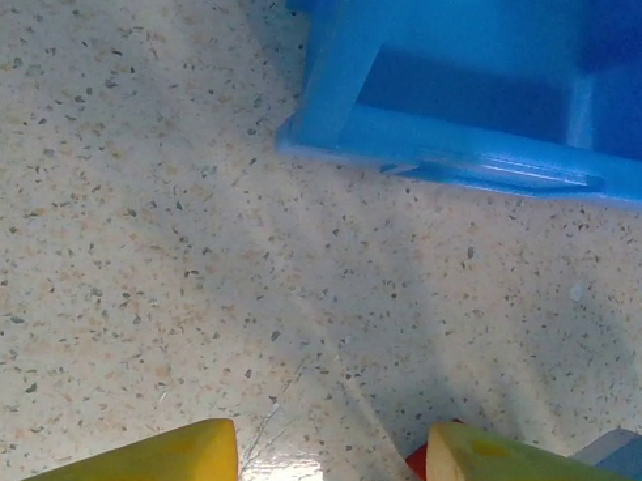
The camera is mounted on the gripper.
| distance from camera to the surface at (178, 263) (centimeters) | 19.6 |
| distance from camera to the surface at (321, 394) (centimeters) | 21.4 |
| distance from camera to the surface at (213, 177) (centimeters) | 19.8 |
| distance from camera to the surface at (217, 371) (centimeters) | 20.2 |
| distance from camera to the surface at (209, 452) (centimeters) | 7.5 |
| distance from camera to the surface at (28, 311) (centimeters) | 18.2 |
